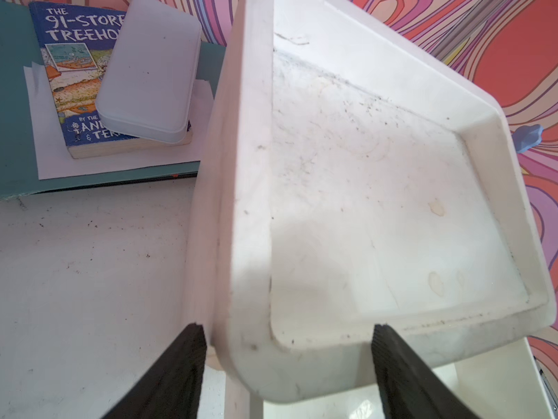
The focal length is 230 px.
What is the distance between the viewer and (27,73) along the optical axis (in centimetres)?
29.6

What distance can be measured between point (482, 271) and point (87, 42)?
48.9cm

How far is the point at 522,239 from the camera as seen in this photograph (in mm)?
188

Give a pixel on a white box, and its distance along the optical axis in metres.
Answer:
(149,68), 0.296 metres

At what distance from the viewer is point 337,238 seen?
13.4 centimetres

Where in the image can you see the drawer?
(485, 381)

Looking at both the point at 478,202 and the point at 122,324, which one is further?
the point at 122,324

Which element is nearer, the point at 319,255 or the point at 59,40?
the point at 319,255

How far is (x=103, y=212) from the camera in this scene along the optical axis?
29.7 cm

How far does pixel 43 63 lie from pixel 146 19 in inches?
5.24

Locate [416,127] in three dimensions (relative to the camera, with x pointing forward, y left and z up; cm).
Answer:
(20.2, -12.5, 7.0)

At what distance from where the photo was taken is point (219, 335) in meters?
0.08

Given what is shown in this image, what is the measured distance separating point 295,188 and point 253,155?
0.04 meters

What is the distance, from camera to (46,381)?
23.2 centimetres

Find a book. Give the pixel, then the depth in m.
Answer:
[69, 72], 0.290 m

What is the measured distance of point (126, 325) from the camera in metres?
0.27

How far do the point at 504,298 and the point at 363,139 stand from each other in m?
0.16

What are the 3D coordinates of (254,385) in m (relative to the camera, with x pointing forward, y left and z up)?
(0.078, 0.008, -0.054)

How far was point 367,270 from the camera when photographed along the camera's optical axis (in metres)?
0.14

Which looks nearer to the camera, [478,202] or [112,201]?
[478,202]
